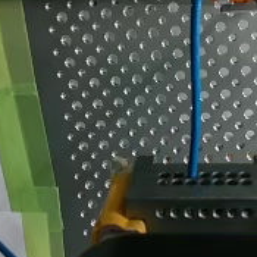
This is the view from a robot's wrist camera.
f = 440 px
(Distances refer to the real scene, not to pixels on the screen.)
point-to-point distance point (x=40, y=66)–point (x=41, y=110): 0.04 meters.
depth reading for point (x=180, y=156): 0.42 meters.
camera depth of point (x=41, y=110): 0.44 meters.
